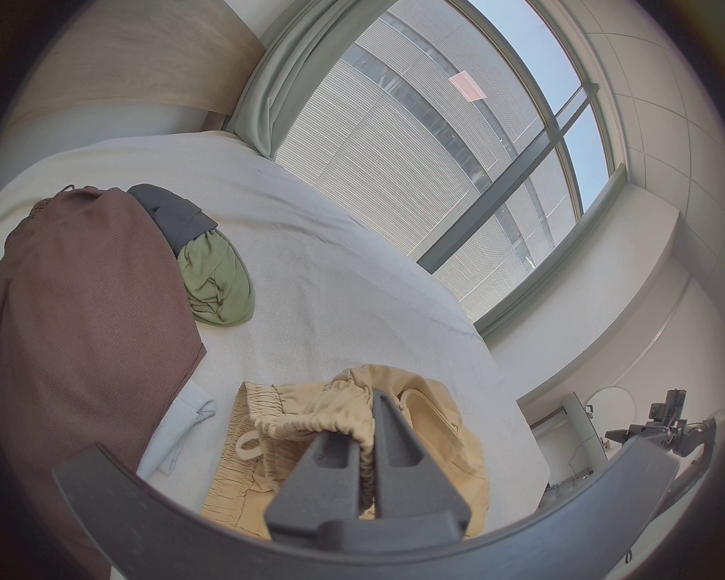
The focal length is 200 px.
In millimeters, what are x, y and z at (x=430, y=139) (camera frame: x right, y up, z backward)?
(420, 929, -988)

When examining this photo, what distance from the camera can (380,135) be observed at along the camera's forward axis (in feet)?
3.113

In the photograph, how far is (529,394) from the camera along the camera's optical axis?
1334 mm

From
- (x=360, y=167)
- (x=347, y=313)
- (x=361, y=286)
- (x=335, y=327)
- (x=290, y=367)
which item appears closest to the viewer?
(x=290, y=367)

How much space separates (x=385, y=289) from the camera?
622mm

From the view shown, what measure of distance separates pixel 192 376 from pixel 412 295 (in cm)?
71.4

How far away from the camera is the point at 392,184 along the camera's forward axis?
1.150 meters

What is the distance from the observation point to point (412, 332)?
1.740 ft

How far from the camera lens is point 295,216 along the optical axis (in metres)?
0.537

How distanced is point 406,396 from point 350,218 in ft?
3.311

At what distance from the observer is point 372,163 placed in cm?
105.4

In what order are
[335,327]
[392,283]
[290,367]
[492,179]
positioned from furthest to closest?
[492,179]
[392,283]
[335,327]
[290,367]

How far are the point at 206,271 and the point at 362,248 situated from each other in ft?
2.020

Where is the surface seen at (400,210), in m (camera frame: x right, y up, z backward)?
(0.261, 0.546, -1.272)

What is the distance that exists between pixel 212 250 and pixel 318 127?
1.079 metres

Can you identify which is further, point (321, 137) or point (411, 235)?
point (411, 235)

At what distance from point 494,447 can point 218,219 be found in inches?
33.05

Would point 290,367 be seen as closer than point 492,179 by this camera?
Yes

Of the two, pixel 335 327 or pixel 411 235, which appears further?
pixel 411 235

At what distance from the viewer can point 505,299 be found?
5.408ft

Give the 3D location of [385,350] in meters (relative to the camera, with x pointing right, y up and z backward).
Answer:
(0.047, -0.123, -0.388)

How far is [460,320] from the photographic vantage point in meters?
1.062

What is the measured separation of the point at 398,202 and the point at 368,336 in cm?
111.1
